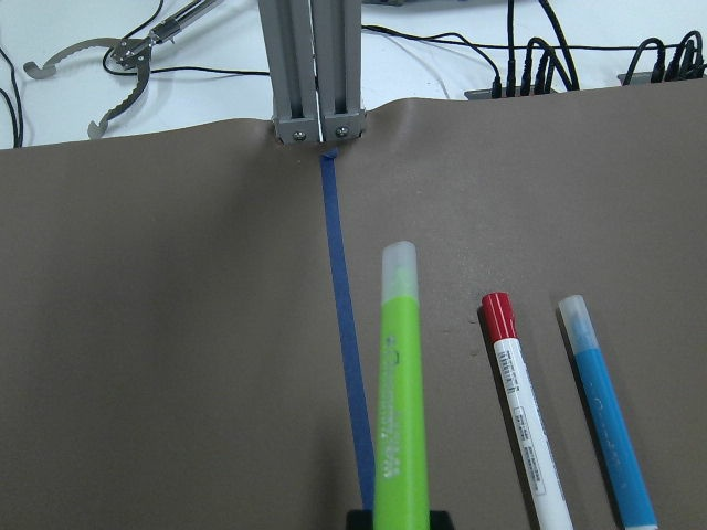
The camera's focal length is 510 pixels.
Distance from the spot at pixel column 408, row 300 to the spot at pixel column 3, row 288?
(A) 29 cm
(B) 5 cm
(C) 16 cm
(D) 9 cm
(A) 29 cm
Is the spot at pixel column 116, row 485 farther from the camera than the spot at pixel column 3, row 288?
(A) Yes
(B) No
(B) No
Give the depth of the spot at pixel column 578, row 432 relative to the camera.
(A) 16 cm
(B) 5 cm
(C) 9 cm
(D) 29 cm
(D) 29 cm
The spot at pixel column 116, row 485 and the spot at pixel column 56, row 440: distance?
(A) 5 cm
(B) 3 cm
(A) 5 cm
